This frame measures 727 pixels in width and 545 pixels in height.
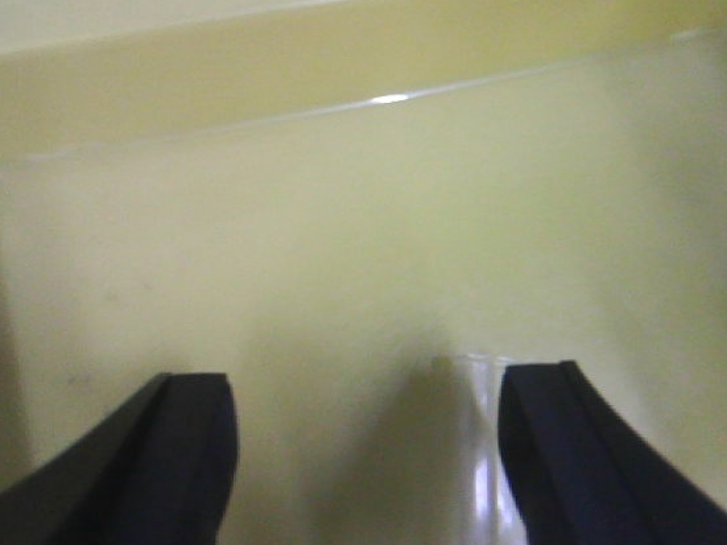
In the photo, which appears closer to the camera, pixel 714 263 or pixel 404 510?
pixel 404 510

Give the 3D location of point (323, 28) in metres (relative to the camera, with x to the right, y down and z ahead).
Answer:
(-0.010, -0.060, 0.157)

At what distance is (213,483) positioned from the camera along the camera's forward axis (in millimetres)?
102

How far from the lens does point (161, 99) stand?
0.527 feet

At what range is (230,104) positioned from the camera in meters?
0.169

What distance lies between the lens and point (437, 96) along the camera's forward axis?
18.6 cm

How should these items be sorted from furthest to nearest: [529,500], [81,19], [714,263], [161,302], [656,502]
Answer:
[714,263] → [161,302] → [81,19] → [529,500] → [656,502]

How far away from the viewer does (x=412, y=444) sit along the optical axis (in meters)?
0.161

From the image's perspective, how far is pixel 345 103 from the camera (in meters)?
0.181

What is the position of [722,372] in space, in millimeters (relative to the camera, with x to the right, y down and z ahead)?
(96, 27, 177)

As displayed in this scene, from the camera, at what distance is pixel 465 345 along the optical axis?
0.557 feet

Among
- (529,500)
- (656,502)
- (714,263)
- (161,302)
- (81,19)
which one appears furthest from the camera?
(714,263)

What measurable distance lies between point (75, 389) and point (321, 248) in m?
0.068

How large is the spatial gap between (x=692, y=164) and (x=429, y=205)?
0.265ft

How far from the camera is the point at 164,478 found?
0.286ft

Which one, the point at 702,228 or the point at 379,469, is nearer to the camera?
the point at 379,469

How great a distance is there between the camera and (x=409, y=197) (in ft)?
0.586

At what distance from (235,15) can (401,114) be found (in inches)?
2.18

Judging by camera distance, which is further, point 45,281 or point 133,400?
point 45,281

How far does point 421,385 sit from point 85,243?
0.299 ft

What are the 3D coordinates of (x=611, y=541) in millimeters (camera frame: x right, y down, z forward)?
(28, 30, 74)

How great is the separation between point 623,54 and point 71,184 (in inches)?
6.41

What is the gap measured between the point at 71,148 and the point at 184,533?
116 millimetres
